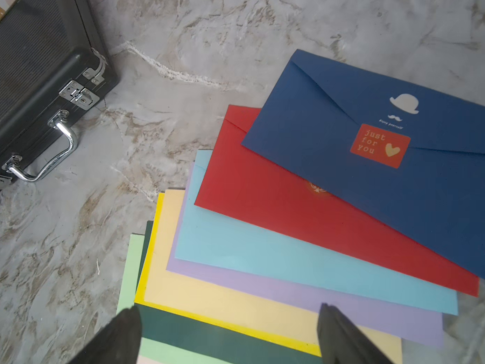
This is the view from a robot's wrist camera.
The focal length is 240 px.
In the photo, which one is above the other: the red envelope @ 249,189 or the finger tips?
The red envelope @ 249,189
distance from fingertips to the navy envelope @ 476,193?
Approx. 7.8 inches
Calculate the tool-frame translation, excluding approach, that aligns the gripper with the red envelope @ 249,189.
0.7 inches right, then 0.8 inches down
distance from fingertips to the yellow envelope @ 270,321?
Approx. 5.1 inches
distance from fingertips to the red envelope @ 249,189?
Approx. 5.7 inches
